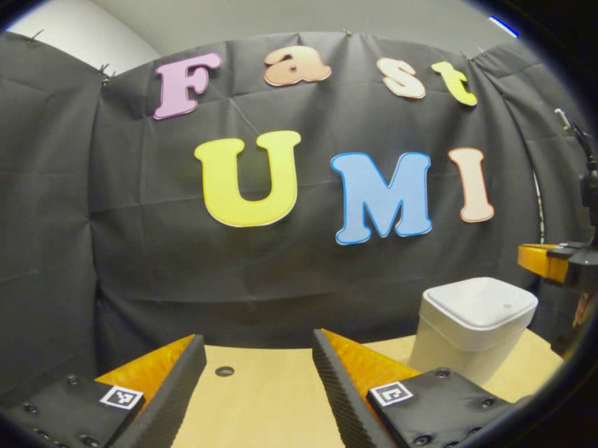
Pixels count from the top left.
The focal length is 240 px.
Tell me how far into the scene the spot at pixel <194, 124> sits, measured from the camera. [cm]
67.0 centimetres.

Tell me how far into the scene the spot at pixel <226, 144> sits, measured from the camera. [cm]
66.5 centimetres.

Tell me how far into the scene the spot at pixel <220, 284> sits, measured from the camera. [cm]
65.7 centimetres.

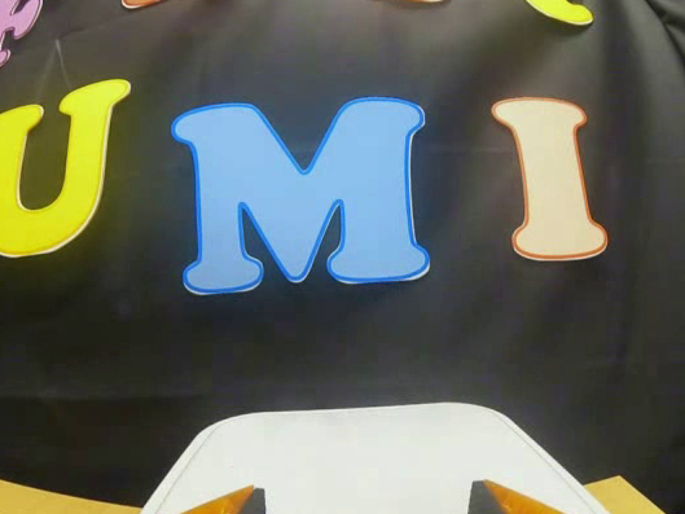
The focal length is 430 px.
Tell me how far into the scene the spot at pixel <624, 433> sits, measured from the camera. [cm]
52.2 centimetres.

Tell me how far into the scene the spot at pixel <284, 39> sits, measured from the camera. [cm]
54.4 centimetres.

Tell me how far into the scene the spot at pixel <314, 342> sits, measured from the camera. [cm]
53.3 centimetres.

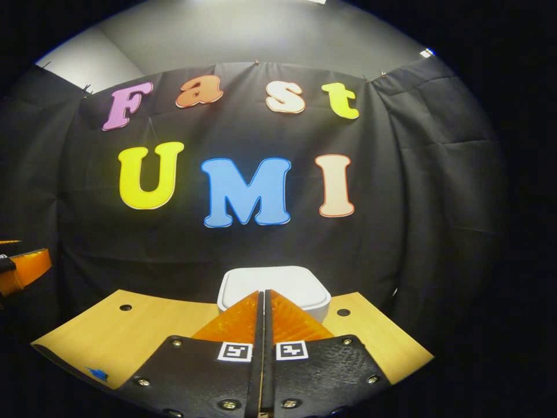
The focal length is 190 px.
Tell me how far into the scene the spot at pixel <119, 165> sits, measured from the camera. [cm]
55.1 centimetres.

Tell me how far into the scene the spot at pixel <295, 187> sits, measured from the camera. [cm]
73.3 centimetres.

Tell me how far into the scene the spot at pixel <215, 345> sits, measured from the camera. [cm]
5.9 centimetres.

